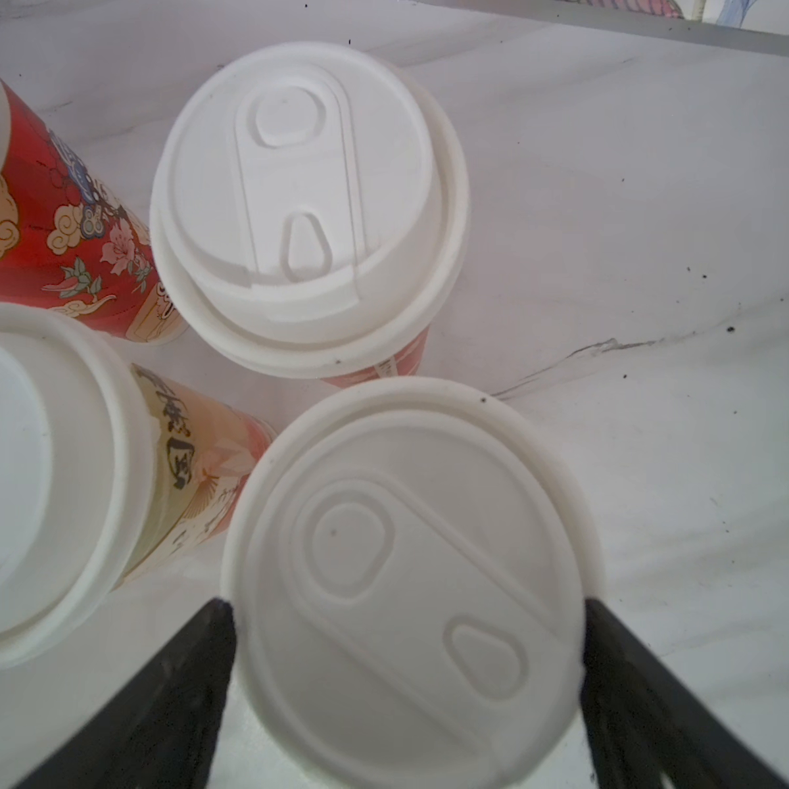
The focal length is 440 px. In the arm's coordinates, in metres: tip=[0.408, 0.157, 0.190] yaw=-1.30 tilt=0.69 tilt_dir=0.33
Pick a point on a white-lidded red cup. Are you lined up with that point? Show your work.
White-lidded red cup: at (311, 187)
Going straight down, the gripper lands at: (403, 630)
Error right in the picture ≈ -0.023 m
Error up in the picture ≈ 0.094 m
Picture right, in the arm's axes = (cos(yaw), sin(yaw)) = (cos(-1.30), sin(-1.30)) = (0.267, -0.964)
Picture up, in the arm's axes = (-sin(yaw), cos(yaw)) = (0.964, 0.267)
Move = error right · picture right + error up · picture up = -0.023 · (0.267, -0.964) + 0.094 · (0.964, 0.267) = (0.084, 0.047) m
Goal = tip + move = (0.408, 0.157) + (0.084, 0.047) = (0.492, 0.204) m
Distance to move = √(0.084² + 0.047²) = 0.096 m
Lined up (within 0.02 m)? 0.096 ≥ 0.02, so no
